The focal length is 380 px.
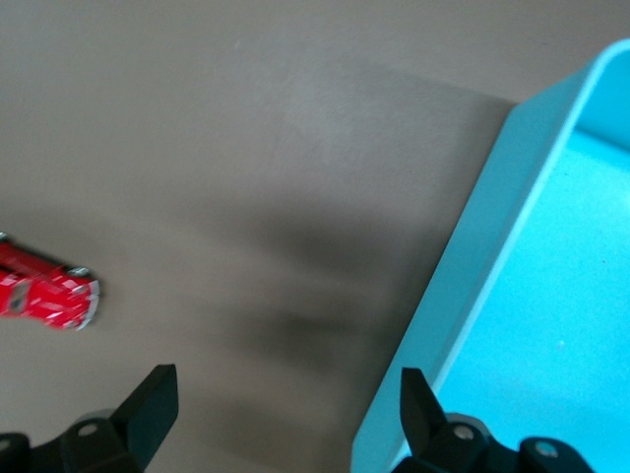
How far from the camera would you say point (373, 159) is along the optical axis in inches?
10.82

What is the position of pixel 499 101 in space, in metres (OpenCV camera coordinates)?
(0.127, -0.095, 0.263)

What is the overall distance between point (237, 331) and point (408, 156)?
188 millimetres

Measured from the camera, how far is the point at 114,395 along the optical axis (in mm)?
321

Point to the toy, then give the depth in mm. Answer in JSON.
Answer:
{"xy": [47, 292], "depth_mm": 279}

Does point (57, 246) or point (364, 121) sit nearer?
point (364, 121)

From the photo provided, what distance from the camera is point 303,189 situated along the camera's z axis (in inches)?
11.07

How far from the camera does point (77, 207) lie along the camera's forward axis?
29.3 centimetres

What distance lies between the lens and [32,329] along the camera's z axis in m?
0.315

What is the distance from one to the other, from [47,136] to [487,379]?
38.7 centimetres

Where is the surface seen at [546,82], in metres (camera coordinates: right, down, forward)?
(0.158, -0.107, 0.260)

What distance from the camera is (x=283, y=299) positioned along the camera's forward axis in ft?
0.974

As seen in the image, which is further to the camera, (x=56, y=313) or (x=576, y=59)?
(x=56, y=313)

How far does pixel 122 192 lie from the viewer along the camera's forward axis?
11.38 inches

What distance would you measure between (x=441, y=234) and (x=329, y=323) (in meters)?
0.109

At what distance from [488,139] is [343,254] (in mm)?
133

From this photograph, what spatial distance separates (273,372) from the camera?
0.308 meters
